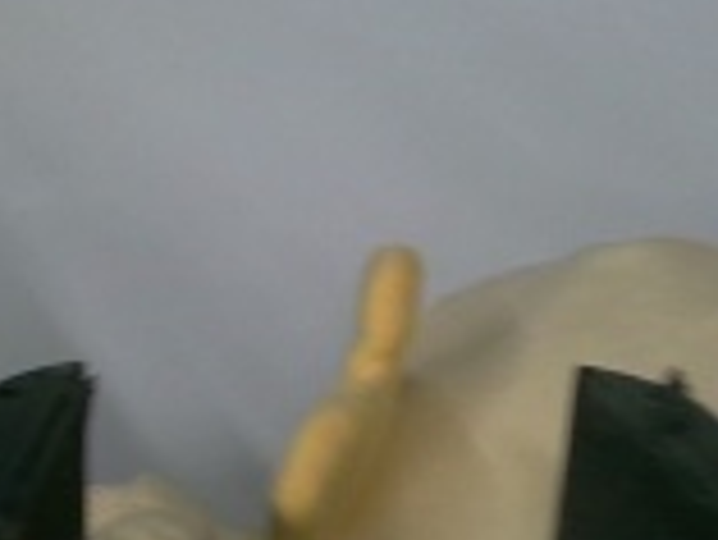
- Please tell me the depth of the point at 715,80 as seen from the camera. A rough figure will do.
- 238 mm
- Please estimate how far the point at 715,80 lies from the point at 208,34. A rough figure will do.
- 126 mm
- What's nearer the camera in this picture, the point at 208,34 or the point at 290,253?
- the point at 290,253
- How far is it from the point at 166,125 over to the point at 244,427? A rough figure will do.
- 89 mm
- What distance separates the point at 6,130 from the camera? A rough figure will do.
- 266 mm
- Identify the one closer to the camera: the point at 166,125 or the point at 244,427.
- the point at 244,427
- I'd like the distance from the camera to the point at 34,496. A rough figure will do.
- 75 mm
